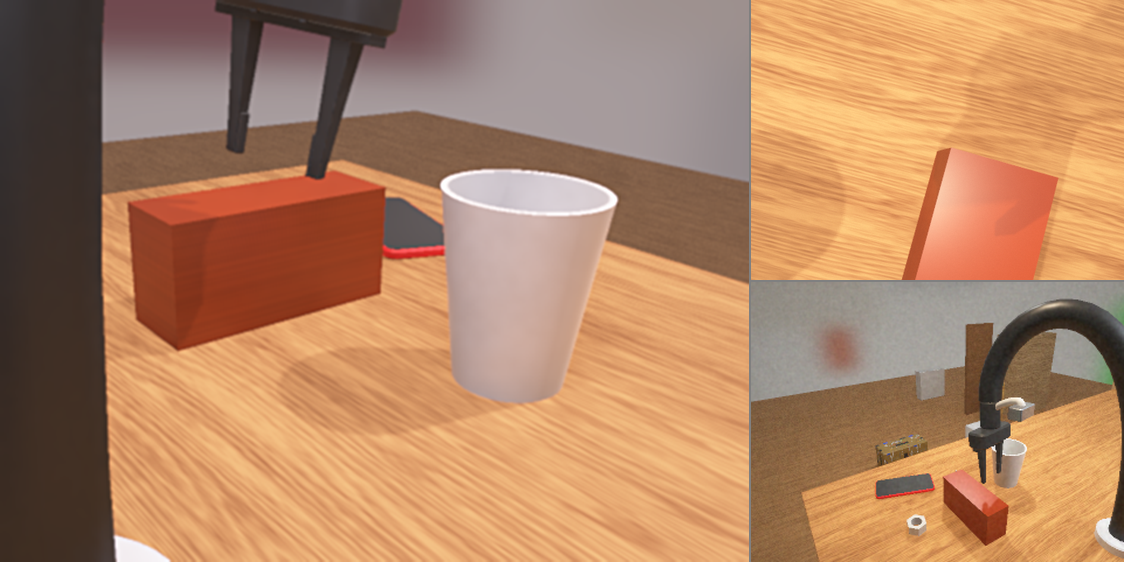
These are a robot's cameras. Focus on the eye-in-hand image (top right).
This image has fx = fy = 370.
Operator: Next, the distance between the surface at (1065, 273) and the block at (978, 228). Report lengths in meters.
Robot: Looks like 0.119 meters.
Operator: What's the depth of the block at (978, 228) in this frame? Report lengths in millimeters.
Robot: 180 millimeters.
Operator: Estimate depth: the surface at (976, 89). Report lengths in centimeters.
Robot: Roughly 26.3 centimeters.
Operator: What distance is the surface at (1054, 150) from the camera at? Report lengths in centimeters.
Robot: It's roughly 26.6 centimeters from the lens.
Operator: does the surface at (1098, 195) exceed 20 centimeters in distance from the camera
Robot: Yep
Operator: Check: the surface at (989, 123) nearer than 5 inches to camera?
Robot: Nope
